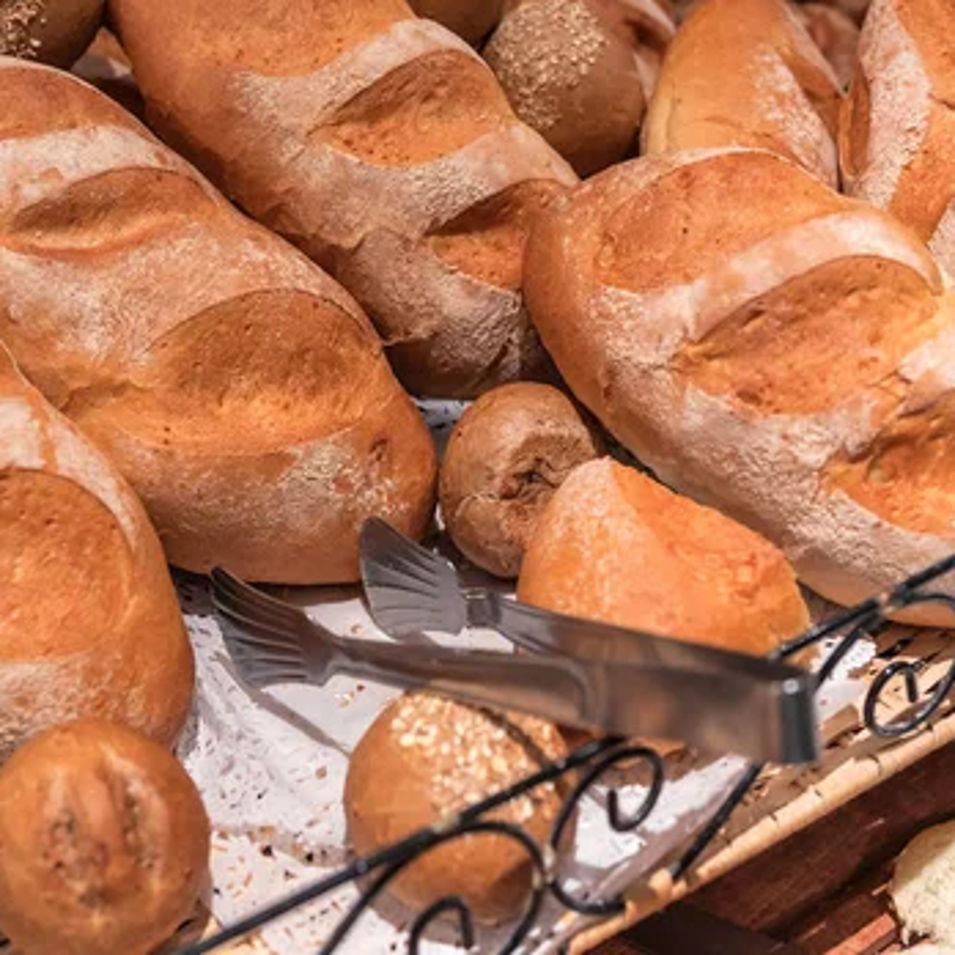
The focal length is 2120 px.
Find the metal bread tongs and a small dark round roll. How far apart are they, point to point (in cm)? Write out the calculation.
Metal bread tongs: pixel (635, 657), depth ≈ 72.5 cm
Small dark round roll: pixel (445, 783), depth ≈ 72.6 cm
Offset in the image plane ≈ 7.8 cm
Depth offset = 72.6 - 72.5 = 0.1 cm
Total distance = √(offset in the image plane² + depth offset²) = √(7.8² + 0.1²) = 7.8 cm
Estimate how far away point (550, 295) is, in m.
0.902
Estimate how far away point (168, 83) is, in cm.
94.4
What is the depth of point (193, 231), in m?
0.889
